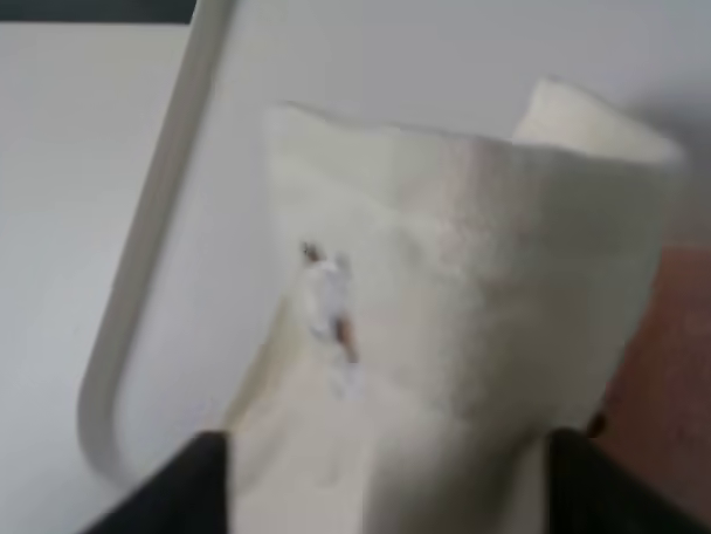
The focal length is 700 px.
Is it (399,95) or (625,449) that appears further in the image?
(399,95)

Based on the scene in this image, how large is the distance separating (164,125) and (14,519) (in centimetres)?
21.4

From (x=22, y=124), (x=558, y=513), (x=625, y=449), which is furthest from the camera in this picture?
(x=22, y=124)

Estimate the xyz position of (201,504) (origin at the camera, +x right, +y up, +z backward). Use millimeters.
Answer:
(-21, -33, -99)

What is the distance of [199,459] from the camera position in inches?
4.08

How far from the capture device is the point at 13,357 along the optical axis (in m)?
0.393

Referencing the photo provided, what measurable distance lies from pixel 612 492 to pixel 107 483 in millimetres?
293

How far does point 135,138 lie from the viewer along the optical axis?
0.379 m

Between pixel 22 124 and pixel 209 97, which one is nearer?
pixel 209 97

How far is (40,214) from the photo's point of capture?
16.29 inches

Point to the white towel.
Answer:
[456, 340]

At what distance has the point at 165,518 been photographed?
8.9 cm

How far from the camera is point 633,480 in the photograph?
0.095 m

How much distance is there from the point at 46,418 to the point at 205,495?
0.995 feet

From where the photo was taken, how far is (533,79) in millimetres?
256

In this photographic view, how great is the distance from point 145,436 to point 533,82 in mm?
229

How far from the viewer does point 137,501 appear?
0.305 ft

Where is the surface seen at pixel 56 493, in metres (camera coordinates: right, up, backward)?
(-0.146, -0.111, -0.350)
